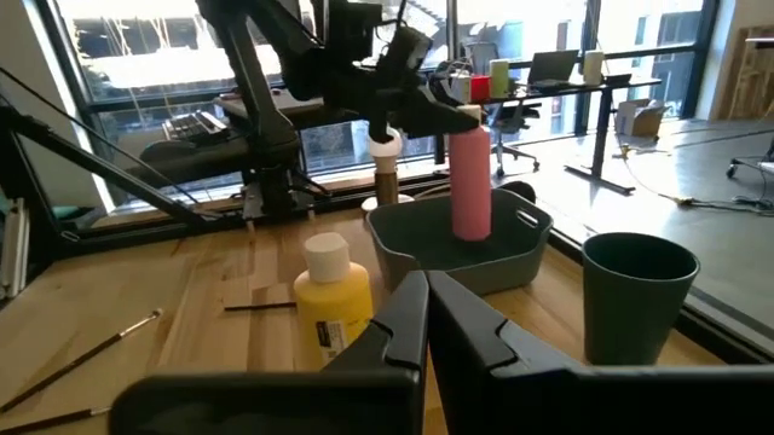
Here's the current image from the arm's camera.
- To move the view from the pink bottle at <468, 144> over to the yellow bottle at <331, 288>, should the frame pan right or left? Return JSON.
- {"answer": "left"}
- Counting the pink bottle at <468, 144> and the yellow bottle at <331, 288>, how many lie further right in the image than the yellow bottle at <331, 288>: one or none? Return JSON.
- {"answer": "one"}
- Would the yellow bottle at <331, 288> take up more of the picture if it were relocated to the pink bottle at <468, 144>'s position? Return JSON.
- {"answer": "no"}
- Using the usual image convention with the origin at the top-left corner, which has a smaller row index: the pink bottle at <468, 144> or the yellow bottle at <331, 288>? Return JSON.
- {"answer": "the pink bottle"}
